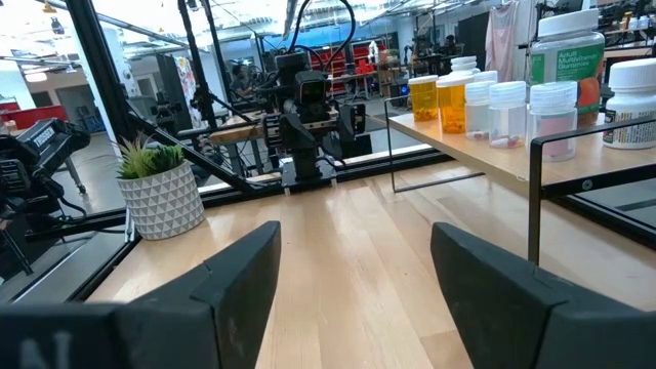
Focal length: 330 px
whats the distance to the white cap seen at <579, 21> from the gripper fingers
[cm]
37.4
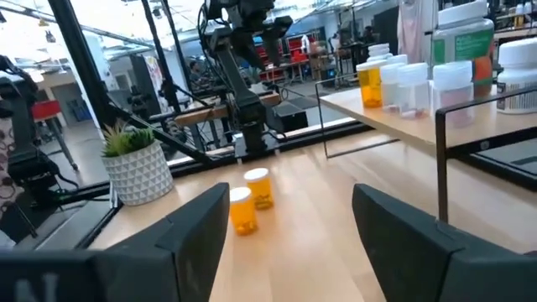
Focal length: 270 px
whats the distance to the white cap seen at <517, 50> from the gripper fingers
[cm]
30.7
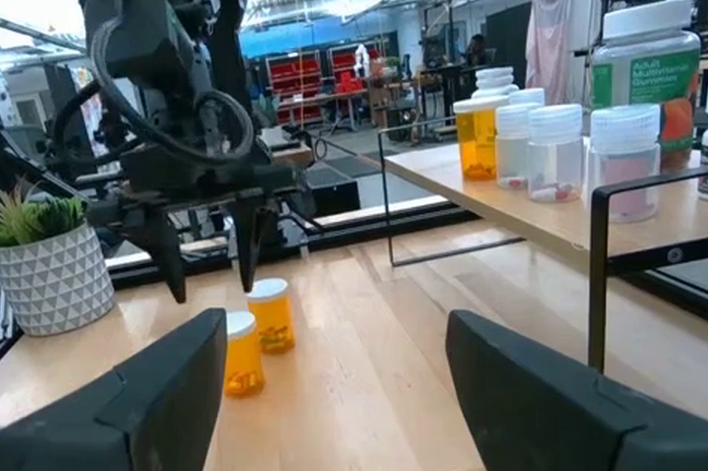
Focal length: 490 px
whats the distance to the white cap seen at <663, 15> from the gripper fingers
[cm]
37.4
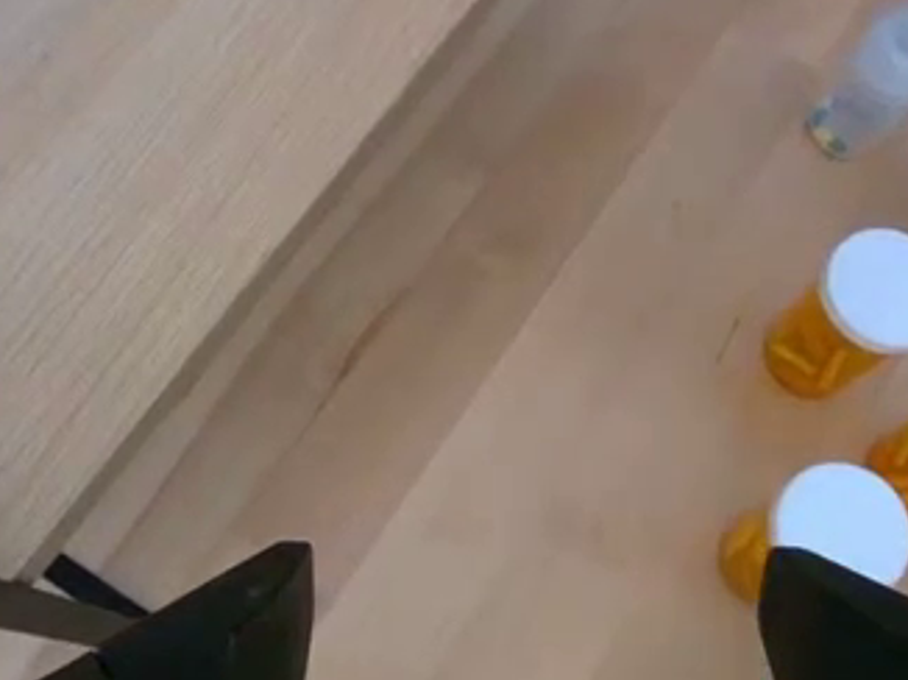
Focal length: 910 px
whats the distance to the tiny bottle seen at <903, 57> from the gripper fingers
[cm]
32.8
